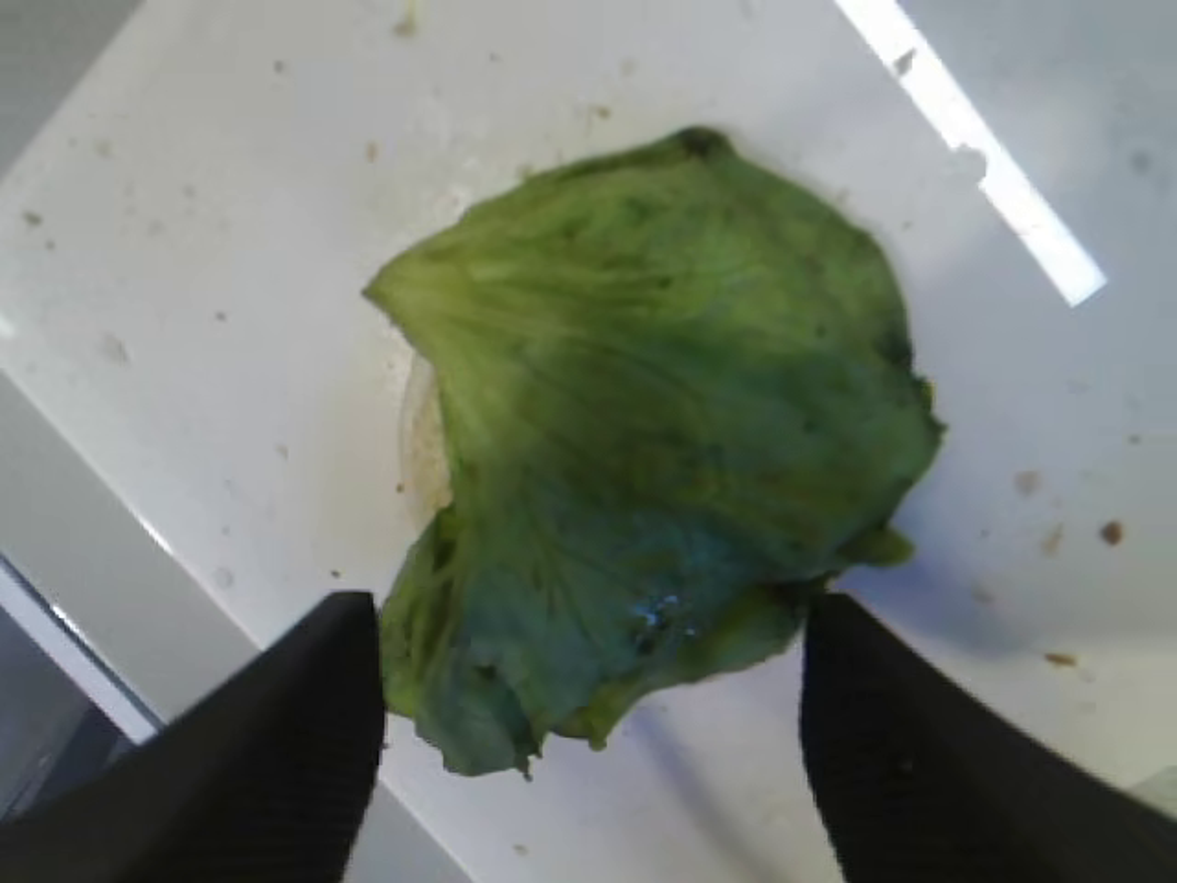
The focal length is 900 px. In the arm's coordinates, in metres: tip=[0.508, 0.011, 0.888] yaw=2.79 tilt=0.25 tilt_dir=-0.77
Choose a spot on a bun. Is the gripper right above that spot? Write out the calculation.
Bun: pixel (425, 442)
Spot straight below the gripper: (660, 500)
Gap right in the image ~ -0.047 m
Gap up in the image ~ 0.011 m
Image right, in the arm's axes = (cos(yaw), sin(yaw)) = (cos(2.79), sin(2.79)) = (-0.939, 0.344)
Image up, in the arm's axes = (-sin(yaw), cos(yaw)) = (-0.344, -0.939)
Move = gap right * image right + gap up * image up = -0.047 * (-0.939, 0.344) + 0.011 * (-0.344, -0.939) = (0.040, -0.026) m
Target = tip + move = (0.508, 0.011) + (0.040, -0.026) = (0.548, -0.015) m
Length of the move = sqrt(0.040**2 + (-0.026)**2) = 0.048 m
Lined up (within 0.02 m)? 0.048 >= 0.02, so no
